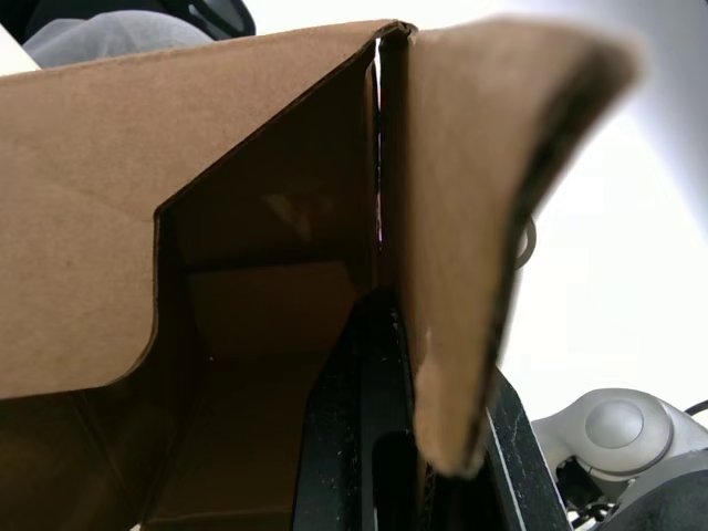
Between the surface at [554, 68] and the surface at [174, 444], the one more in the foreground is the surface at [554, 68].
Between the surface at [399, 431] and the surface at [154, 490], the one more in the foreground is the surface at [399, 431].
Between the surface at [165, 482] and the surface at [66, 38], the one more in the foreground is the surface at [165, 482].
